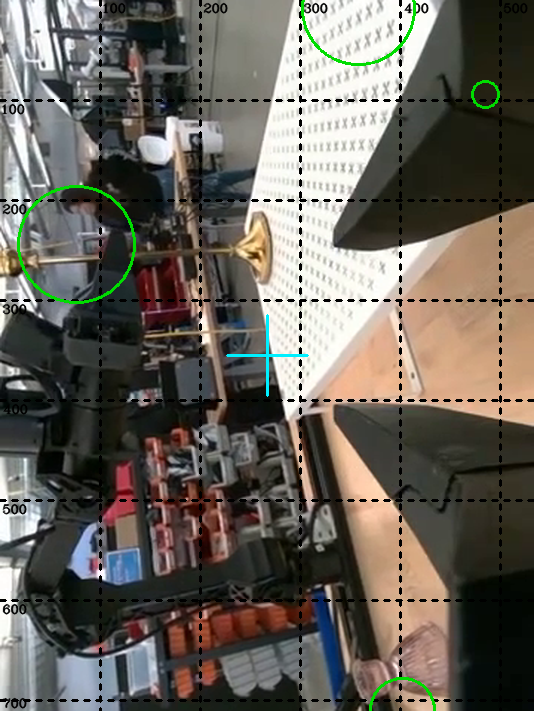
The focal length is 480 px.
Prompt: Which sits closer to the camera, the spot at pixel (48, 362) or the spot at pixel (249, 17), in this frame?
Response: the spot at pixel (48, 362)

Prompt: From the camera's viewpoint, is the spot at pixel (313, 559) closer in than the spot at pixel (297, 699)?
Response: yes

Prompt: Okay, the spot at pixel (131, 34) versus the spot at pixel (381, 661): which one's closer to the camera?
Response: the spot at pixel (381, 661)

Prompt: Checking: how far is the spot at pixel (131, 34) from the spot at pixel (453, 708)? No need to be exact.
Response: 669 cm

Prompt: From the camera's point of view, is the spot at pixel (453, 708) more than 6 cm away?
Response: no

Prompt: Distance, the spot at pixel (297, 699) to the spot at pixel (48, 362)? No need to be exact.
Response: 398 cm

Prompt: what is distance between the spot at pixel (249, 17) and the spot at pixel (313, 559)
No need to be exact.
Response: 410 cm

